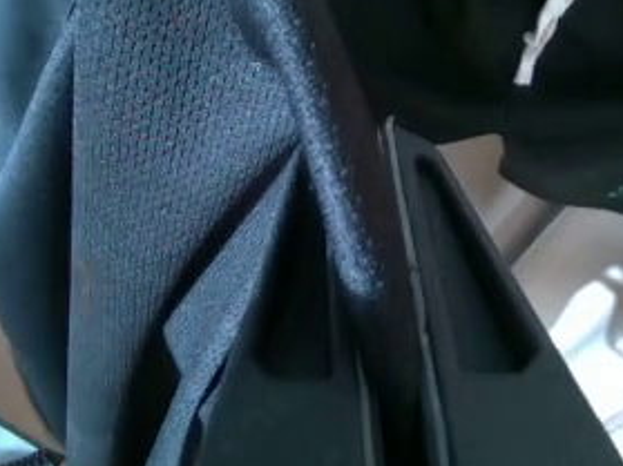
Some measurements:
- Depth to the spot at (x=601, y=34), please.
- 20.8in.
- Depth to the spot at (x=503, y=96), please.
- 22.6in.
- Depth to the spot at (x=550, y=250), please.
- 39.7in.
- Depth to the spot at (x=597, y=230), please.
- 35.8in.
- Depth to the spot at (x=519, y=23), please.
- 20.2in.
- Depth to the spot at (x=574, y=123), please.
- 23.1in.
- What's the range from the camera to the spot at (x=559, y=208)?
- 37.2in.
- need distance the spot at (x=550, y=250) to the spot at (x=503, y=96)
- 19.3in.
